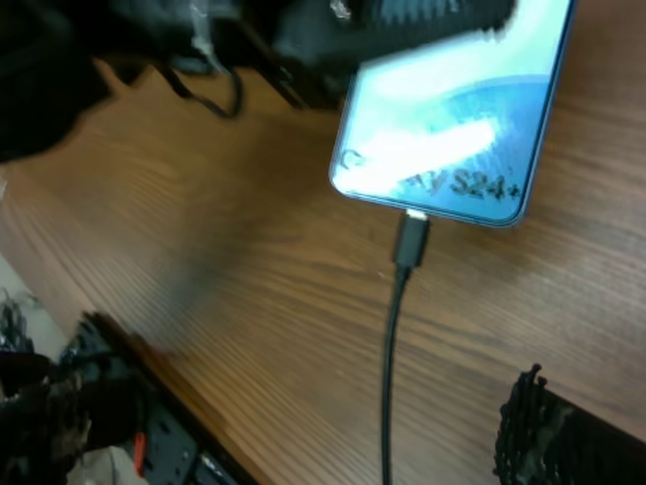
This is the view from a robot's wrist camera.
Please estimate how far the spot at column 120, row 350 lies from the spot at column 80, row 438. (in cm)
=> Just about 41.9 cm.
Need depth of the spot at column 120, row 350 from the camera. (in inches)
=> 18.3 in from the camera.
